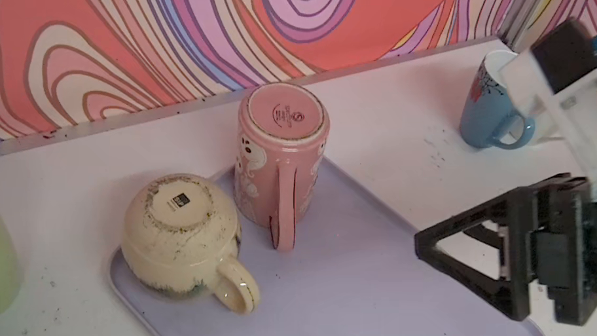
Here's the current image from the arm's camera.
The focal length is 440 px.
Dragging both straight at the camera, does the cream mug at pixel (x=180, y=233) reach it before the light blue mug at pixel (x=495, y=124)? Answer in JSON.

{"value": "yes"}

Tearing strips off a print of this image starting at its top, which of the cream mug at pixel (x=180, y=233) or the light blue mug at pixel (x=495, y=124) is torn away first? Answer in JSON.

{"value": "the light blue mug"}

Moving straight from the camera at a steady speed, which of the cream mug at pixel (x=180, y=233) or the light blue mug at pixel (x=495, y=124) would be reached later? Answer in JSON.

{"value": "the light blue mug"}

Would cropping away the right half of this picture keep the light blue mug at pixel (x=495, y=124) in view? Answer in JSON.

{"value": "no"}

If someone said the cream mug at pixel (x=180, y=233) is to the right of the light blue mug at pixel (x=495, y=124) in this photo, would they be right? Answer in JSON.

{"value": "no"}

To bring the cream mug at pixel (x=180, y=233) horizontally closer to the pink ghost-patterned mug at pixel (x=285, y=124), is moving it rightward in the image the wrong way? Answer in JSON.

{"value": "no"}

